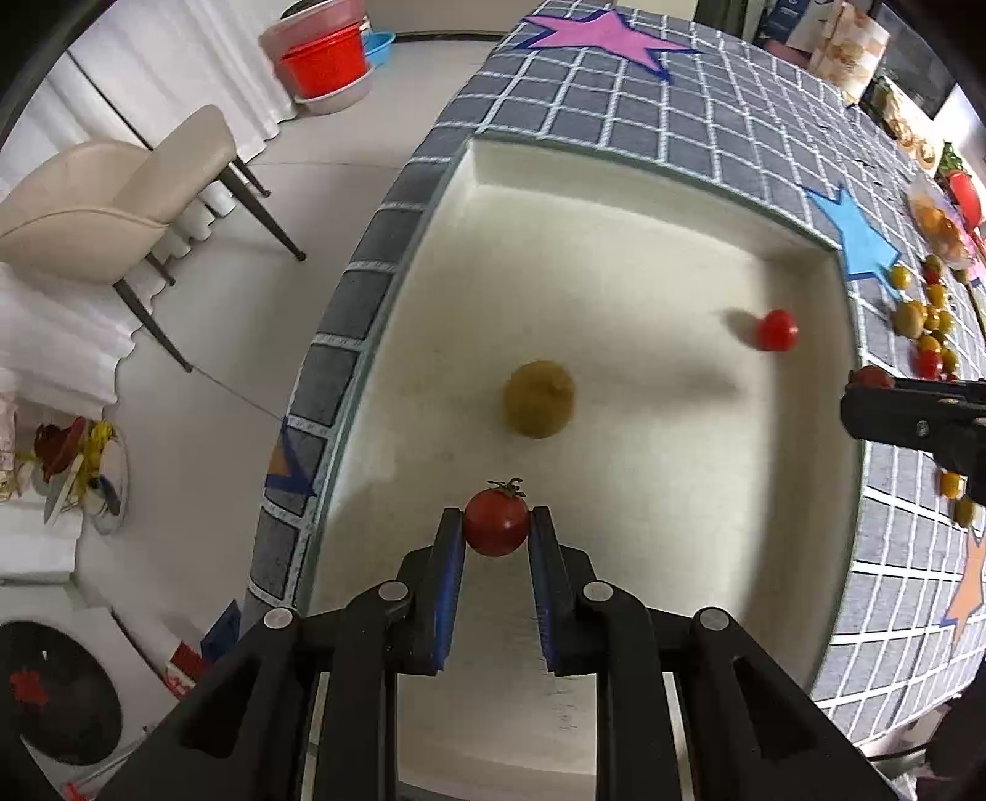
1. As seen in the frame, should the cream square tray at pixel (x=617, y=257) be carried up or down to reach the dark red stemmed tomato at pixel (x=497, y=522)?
Down
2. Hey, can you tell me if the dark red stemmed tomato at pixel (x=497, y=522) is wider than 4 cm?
Nope
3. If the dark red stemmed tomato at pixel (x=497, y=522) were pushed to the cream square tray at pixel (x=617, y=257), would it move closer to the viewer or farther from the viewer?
Farther
